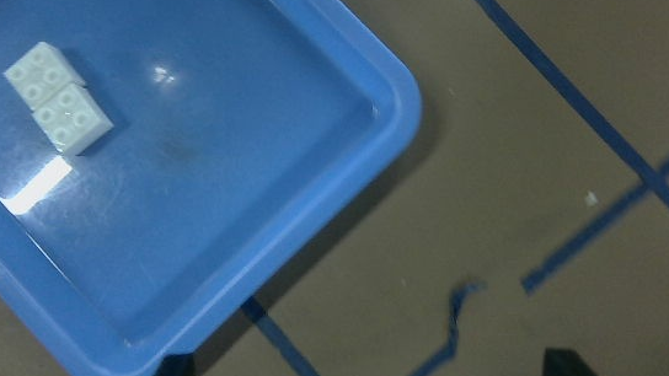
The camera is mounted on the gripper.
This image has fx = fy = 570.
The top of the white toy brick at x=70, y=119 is 2.3 cm above the table.
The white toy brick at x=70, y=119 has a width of 3.5 cm.
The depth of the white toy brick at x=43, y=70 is 35.6 cm.
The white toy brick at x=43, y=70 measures 3.5 cm across.
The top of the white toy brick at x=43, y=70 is 2.2 cm above the table.
